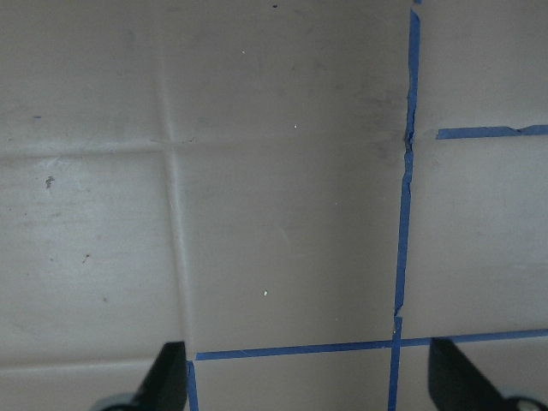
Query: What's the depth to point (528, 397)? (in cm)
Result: 48.8cm.
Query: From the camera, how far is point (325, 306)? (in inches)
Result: 17.5in.
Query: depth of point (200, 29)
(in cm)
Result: 35.8cm.
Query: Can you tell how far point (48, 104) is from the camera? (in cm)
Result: 36.9cm.
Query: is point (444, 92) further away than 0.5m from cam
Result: No.
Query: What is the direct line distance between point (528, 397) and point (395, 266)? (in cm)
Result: 25.6cm.
